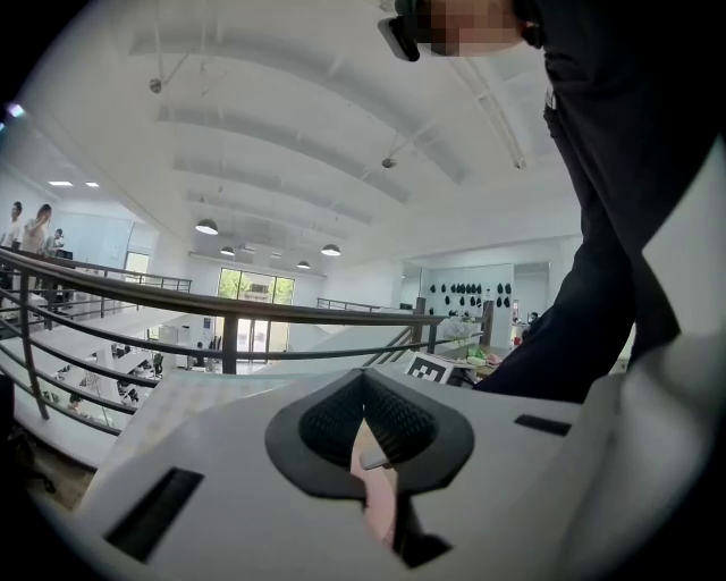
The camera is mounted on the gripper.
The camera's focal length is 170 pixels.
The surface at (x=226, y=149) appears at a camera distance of 2.39 m.
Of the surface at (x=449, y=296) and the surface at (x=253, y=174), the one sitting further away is the surface at (x=449, y=296).
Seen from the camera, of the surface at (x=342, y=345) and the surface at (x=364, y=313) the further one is the surface at (x=342, y=345).
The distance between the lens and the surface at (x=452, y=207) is 3.05 m.
